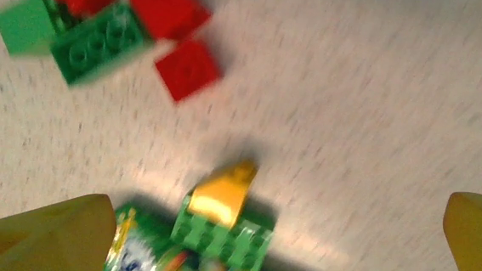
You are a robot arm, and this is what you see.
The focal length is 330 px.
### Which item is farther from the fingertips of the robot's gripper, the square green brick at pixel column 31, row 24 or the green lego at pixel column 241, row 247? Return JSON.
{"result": "square green brick"}

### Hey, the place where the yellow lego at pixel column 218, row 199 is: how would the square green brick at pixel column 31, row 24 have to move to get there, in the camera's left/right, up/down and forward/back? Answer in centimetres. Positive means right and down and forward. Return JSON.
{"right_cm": 12.4, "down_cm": 11.0, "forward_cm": -1.1}

